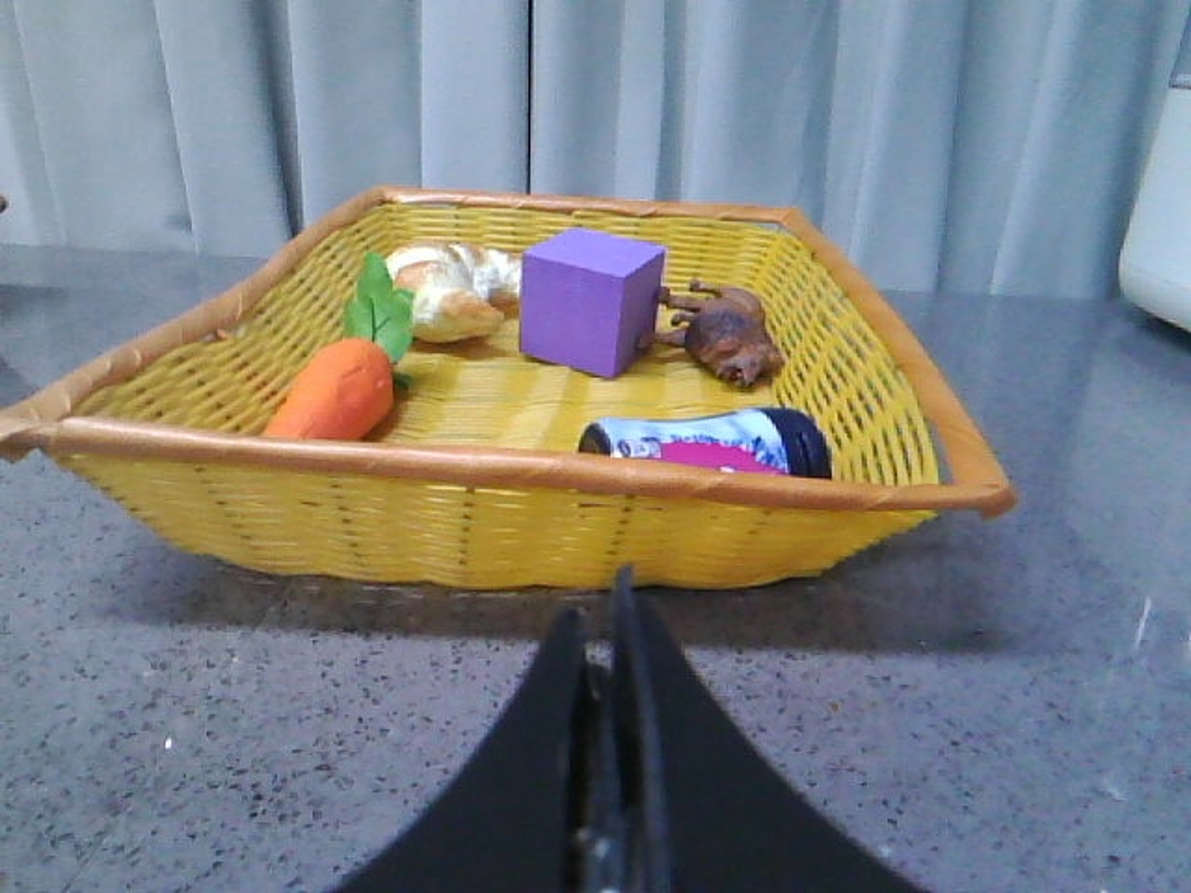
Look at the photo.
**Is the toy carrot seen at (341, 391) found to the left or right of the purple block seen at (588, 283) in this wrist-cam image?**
Left.

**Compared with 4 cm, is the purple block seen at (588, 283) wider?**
Yep.

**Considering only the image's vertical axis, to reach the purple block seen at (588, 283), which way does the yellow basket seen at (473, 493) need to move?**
Up.

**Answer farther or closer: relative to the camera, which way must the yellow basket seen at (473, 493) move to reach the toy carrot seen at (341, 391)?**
Farther.

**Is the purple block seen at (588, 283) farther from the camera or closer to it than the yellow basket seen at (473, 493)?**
Farther.

